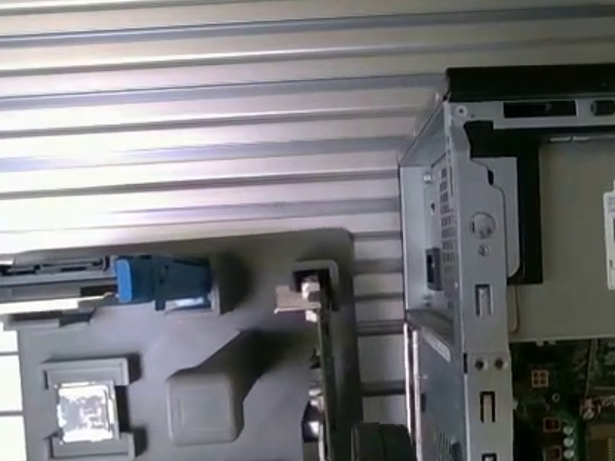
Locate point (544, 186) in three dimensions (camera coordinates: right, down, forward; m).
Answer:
(0.091, -0.017, 0.219)

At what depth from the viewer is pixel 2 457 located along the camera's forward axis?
382 mm

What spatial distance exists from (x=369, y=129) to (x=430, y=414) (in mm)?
186

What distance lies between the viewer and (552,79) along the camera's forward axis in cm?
21.1

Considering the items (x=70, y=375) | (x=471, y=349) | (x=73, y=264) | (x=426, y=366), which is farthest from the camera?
(x=70, y=375)

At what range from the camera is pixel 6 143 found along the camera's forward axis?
394 millimetres

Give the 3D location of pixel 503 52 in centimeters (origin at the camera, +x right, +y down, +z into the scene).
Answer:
(12.7, -11.5, 37.9)

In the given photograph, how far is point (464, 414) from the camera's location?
0.205m

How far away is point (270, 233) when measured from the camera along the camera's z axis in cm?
37.6

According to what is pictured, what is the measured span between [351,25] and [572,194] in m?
0.217

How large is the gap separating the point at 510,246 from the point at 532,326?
3.5cm

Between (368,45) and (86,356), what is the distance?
0.268 meters

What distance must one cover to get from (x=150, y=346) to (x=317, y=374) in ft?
0.421

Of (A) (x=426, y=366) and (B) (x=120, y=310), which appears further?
(B) (x=120, y=310)

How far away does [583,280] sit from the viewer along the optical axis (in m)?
0.217

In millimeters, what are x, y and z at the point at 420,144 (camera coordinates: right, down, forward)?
(58, -44, 298)

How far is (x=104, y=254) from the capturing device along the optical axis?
38.5cm

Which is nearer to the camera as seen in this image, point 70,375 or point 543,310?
point 543,310

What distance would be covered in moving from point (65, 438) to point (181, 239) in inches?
5.57

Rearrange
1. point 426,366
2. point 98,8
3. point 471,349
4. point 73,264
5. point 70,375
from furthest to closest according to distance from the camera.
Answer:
point 98,8 → point 70,375 → point 426,366 → point 73,264 → point 471,349

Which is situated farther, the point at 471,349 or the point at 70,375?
the point at 70,375

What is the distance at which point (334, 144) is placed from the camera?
0.381 meters

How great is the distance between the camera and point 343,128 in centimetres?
38.2
